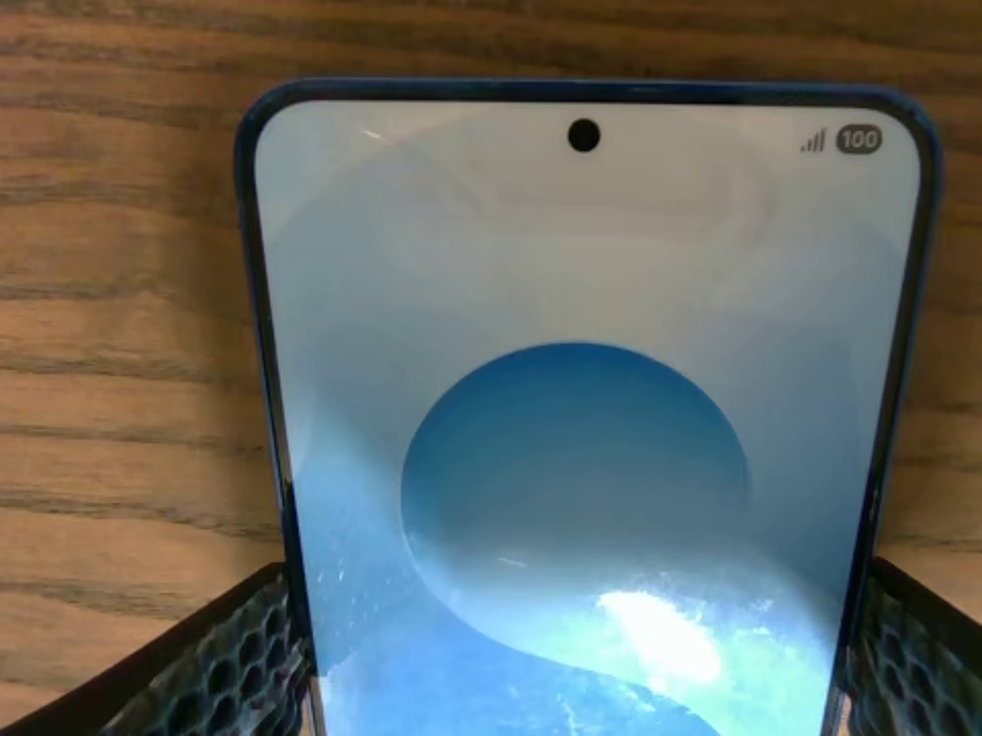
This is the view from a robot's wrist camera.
Query: If the end effector wanted to touch the phone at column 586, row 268, how should it shift along each of its own axes?
Result: 0.4 cm right, then 5.0 cm up, then 0.1 cm back.
